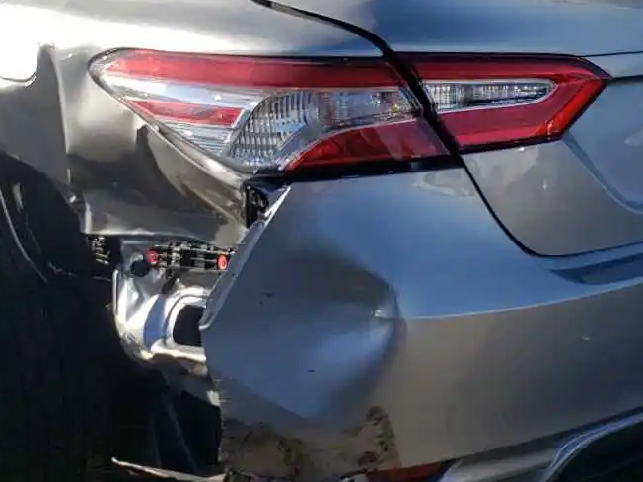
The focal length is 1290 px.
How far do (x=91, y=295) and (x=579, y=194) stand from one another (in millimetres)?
958

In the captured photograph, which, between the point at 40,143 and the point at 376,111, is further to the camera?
the point at 40,143

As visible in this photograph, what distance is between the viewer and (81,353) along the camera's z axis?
8.06ft

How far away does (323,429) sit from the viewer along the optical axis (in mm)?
1972

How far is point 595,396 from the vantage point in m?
2.07

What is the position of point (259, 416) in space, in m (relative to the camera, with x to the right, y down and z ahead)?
(-0.10, 0.27, 2.00)

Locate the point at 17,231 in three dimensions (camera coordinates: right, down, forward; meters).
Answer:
(-0.59, -0.02, 2.50)

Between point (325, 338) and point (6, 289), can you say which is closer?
point (325, 338)

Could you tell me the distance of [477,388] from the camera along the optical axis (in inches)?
77.4

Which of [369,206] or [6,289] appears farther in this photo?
[6,289]

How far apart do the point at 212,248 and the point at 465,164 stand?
1.38 ft

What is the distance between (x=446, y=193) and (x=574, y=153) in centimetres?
25

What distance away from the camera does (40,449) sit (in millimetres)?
2493

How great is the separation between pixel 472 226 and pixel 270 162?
0.33 m

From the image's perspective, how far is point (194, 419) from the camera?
2.22 meters

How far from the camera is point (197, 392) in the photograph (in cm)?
212

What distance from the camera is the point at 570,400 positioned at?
6.71 ft

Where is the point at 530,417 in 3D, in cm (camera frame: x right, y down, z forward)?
(33, 28, 202)

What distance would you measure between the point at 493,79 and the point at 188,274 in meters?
0.58

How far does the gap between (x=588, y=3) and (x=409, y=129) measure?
0.41 meters

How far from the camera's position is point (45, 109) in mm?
2281
